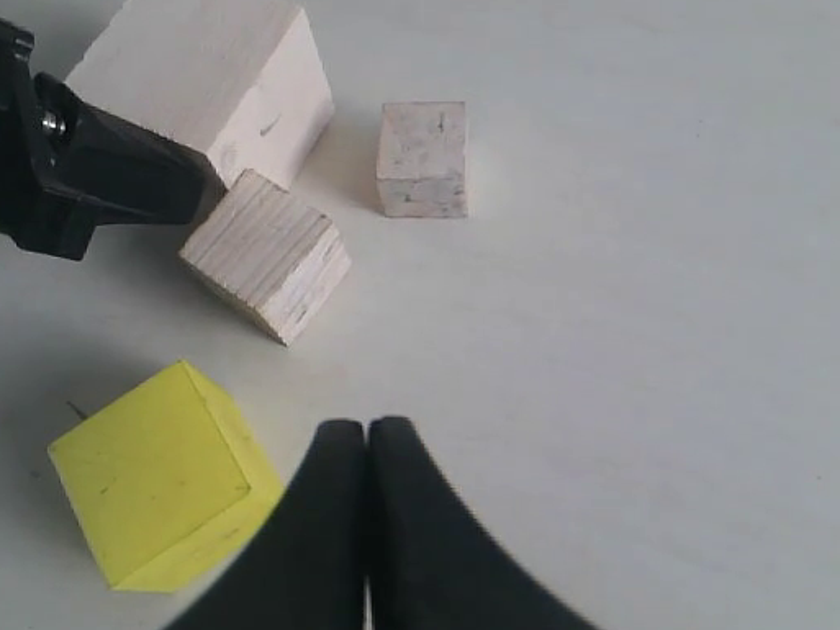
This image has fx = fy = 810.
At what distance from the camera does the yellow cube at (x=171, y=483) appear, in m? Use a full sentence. The yellow cube at (x=171, y=483) sits 0.295 m from the camera.
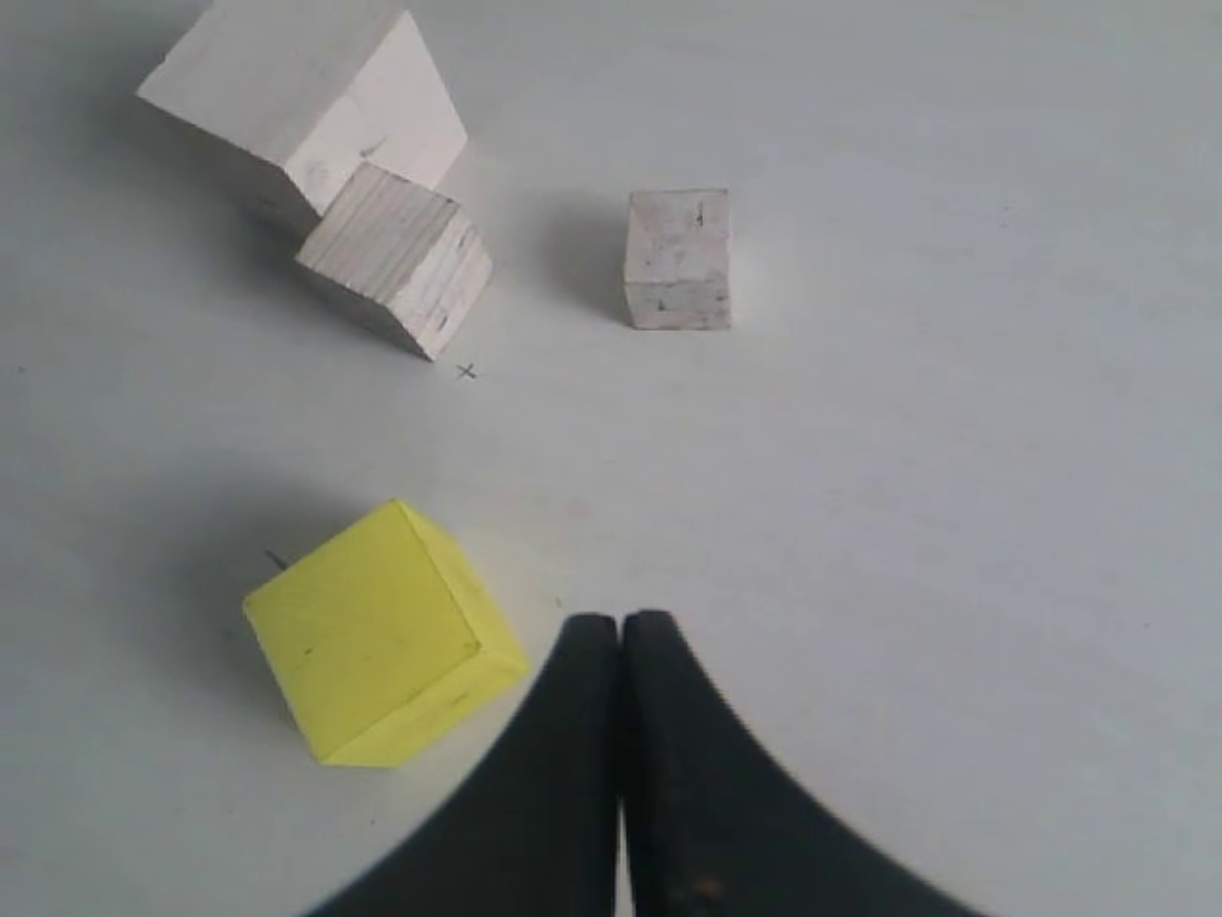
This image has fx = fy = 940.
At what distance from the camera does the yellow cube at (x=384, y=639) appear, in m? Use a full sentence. The yellow cube at (x=384, y=639) sits 0.295 m from the camera.
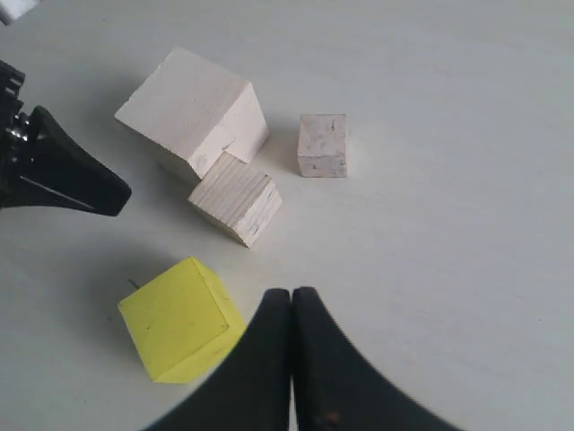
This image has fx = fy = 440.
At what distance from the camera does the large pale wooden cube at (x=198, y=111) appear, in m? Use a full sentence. The large pale wooden cube at (x=198, y=111) sits 0.338 m from the camera.
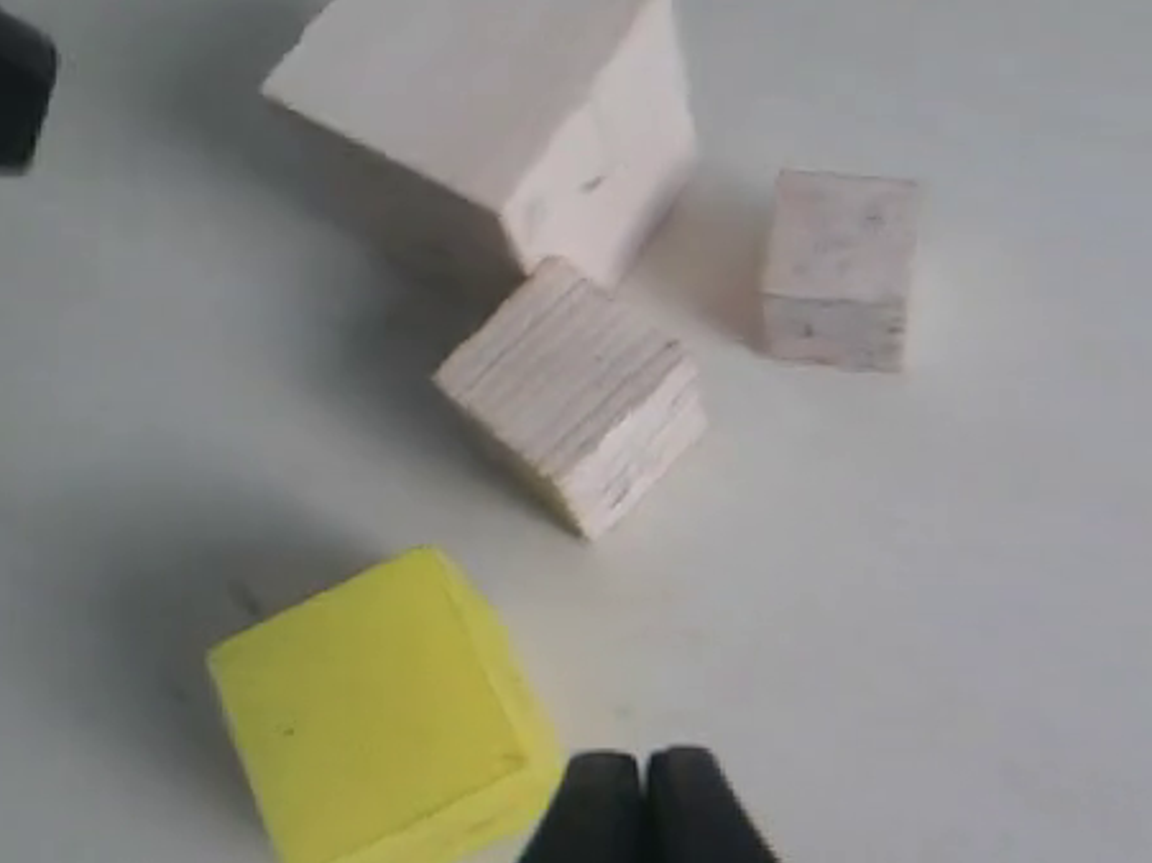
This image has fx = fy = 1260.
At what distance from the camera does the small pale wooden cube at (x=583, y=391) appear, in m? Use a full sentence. The small pale wooden cube at (x=583, y=391) sits 0.322 m from the camera.
